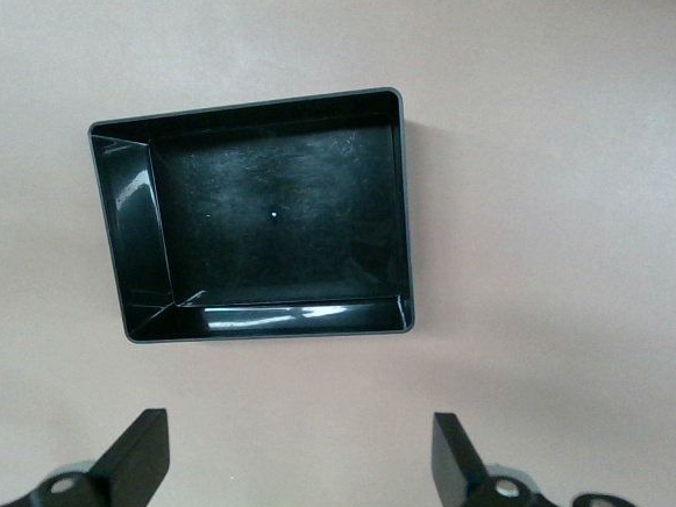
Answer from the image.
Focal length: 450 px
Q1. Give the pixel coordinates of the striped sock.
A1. I can't see the striped sock here.

